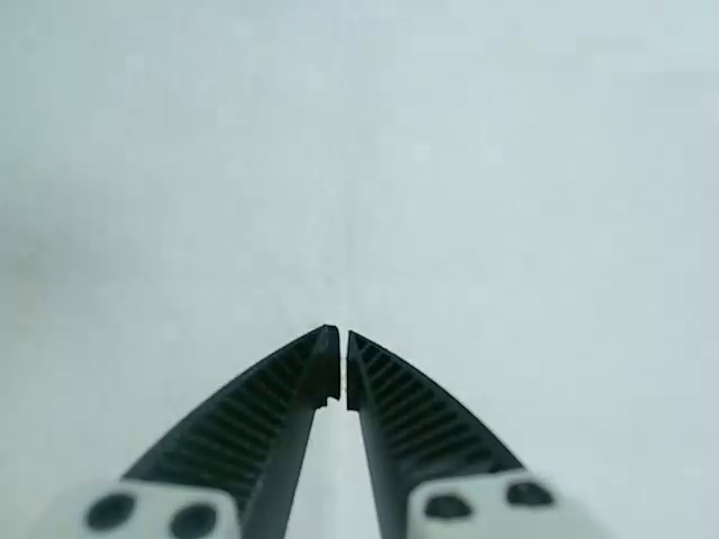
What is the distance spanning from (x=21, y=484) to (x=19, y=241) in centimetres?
12.8

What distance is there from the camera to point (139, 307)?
28.2 centimetres

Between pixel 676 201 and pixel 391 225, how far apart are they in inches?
8.03

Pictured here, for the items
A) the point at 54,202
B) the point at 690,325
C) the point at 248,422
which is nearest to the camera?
the point at 248,422

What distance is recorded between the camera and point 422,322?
12.13 inches

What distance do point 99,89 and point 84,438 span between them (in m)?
0.20

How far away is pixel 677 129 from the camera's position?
36.2 cm

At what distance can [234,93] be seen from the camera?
310 millimetres

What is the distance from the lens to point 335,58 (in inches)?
12.82

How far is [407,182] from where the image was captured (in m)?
0.32

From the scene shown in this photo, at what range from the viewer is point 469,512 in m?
0.07

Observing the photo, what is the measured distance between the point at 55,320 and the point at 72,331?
11mm

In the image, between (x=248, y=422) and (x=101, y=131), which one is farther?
(x=101, y=131)

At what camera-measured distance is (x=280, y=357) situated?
0.390 ft

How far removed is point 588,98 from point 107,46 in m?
0.31

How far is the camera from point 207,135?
0.30 m

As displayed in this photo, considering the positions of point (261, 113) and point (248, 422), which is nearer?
point (248, 422)

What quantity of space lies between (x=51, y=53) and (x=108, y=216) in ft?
0.34

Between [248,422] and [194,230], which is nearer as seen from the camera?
[248,422]

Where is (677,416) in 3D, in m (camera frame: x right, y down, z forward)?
(0.199, 0.094, 0.328)

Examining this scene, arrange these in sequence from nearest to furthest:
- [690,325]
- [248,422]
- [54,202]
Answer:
[248,422]
[54,202]
[690,325]

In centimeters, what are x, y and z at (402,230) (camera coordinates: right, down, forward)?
(2.0, -2.4, 31.5)

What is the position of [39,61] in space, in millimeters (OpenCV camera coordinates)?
(-192, -121, 294)
